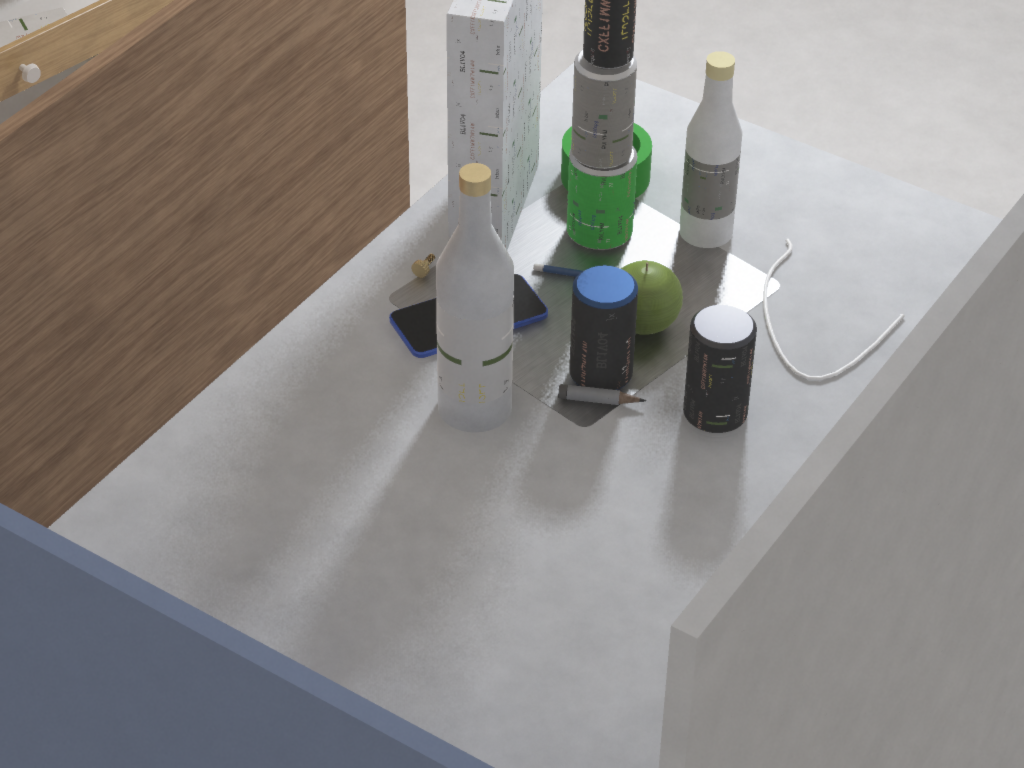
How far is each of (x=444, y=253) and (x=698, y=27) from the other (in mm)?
2014

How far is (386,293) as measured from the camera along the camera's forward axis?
2.527 meters

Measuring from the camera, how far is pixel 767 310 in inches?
98.66

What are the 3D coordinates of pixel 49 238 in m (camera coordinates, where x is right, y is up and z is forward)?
(-0.503, 0.158, 2.542)

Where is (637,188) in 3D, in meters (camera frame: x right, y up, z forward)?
(0.142, 0.222, 2.646)

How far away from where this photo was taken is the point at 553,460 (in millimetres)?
2339

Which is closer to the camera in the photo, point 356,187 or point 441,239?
point 441,239

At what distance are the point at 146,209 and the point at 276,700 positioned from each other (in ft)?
3.126

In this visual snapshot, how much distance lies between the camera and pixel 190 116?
2.681 metres

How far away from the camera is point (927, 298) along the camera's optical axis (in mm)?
2531

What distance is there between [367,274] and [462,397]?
27.3 cm

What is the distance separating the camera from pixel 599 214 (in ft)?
8.350

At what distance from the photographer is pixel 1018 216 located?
6.064 ft

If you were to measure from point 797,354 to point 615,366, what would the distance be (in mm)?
210

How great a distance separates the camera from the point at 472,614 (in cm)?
218.6

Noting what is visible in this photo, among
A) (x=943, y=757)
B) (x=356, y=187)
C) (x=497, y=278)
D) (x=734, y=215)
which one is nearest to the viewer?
(x=497, y=278)

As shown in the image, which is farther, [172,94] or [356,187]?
[356,187]
